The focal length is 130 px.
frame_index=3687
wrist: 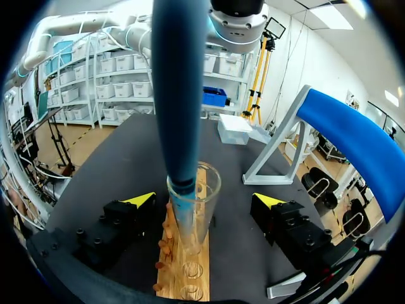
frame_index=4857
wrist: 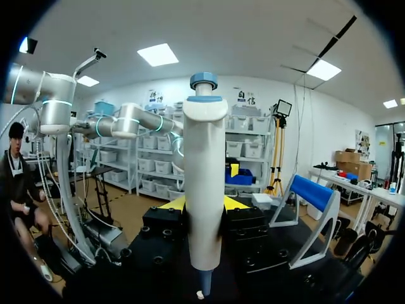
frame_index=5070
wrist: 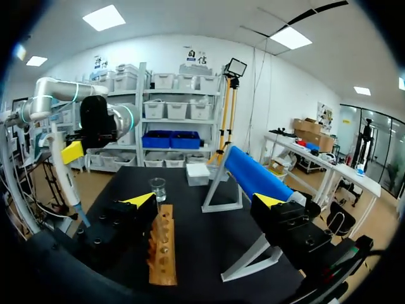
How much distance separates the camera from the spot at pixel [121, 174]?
0.65 metres

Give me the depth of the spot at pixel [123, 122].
0.30 metres

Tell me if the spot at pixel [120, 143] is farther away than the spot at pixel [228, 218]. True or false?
true

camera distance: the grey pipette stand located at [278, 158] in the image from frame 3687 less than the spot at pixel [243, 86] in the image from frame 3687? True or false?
true

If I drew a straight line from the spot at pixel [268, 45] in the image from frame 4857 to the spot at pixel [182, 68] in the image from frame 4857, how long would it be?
1.72 metres

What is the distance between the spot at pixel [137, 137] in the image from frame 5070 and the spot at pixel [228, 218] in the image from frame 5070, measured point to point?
1.78 metres

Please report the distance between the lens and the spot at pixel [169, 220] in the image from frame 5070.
0.32 metres

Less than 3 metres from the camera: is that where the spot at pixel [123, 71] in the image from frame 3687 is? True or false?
true

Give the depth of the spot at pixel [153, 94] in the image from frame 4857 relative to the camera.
2.82 metres

